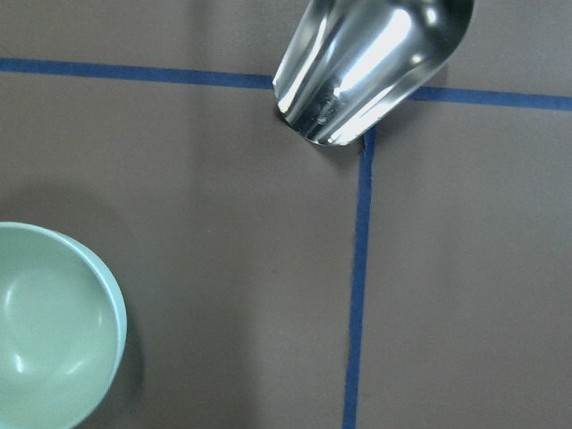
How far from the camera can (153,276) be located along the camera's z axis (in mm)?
323

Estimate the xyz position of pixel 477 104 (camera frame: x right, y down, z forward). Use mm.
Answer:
(149, -85, 320)

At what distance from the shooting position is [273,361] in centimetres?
32.7

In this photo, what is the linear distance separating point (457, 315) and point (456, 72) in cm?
19.0

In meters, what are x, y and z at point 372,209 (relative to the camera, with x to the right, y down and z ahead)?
(0.067, -0.003, 0.323)

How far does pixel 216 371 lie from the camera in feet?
1.072

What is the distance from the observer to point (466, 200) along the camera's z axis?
1.060 ft

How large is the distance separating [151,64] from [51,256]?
0.541 feet

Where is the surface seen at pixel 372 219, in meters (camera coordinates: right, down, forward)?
(0.067, 0.005, 0.323)

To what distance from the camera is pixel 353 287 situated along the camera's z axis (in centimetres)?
32.5

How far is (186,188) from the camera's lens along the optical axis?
0.320 m

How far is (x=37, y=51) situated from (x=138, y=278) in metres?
0.190

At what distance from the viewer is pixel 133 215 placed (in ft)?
1.052

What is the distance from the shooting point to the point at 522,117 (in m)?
0.321

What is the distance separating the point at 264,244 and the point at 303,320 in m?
0.068

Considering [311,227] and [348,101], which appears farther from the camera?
[311,227]

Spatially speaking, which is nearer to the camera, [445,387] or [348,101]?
[348,101]

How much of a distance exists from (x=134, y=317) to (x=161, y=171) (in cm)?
11.7

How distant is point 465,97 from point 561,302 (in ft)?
0.592

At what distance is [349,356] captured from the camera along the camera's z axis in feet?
1.075
